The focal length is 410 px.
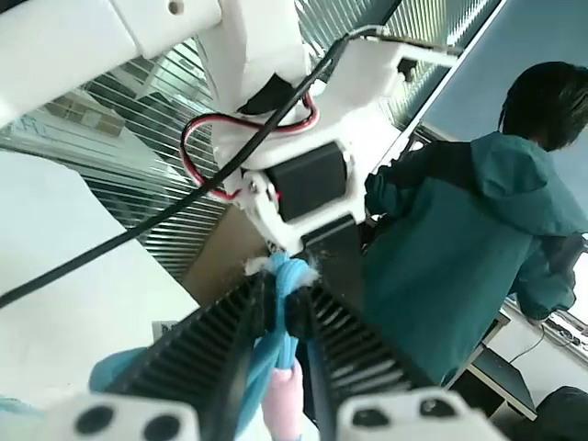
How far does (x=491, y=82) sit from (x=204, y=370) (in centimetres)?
213.9

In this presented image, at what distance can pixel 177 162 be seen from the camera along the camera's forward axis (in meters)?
1.134

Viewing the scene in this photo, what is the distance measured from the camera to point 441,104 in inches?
78.52

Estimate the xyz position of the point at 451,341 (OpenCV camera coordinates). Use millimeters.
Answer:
(313, 255, 879)

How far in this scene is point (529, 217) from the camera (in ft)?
2.699

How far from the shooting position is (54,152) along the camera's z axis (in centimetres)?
83.1

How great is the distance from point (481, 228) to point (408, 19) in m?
0.877

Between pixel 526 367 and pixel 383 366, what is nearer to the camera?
pixel 383 366

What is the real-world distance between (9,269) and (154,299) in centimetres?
18.1

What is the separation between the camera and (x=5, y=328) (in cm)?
38.7

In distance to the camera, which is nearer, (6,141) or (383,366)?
(383,366)

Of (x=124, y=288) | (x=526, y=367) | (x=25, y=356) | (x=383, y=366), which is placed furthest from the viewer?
(x=526, y=367)

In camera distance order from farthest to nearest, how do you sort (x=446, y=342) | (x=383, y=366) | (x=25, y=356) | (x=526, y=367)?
(x=526, y=367)
(x=446, y=342)
(x=25, y=356)
(x=383, y=366)

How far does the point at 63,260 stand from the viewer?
52.9cm

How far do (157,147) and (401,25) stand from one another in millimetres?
911

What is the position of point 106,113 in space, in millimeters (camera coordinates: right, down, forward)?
(-427, -232, 898)

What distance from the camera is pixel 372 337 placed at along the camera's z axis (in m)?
0.101

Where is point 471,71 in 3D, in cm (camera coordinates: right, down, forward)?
(78.1, -69.5, 193.2)

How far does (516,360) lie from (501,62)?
1569 millimetres

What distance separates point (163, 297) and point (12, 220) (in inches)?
8.39

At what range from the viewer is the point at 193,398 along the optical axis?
0.272 feet

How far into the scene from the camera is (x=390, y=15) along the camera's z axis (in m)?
1.345
